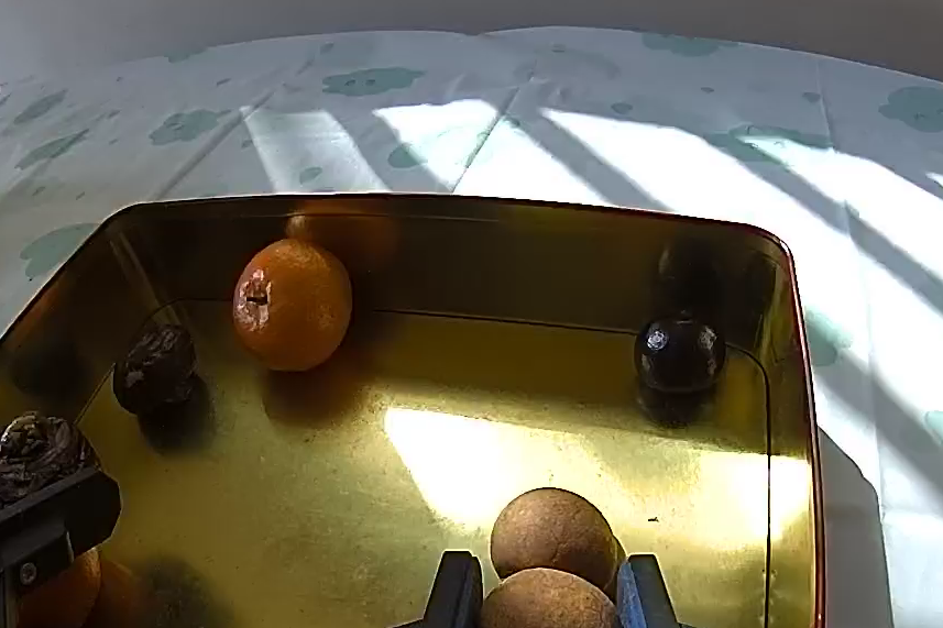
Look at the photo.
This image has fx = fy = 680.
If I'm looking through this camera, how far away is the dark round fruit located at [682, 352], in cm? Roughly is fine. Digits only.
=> 19
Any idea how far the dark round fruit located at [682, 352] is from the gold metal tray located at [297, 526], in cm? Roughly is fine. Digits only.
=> 12
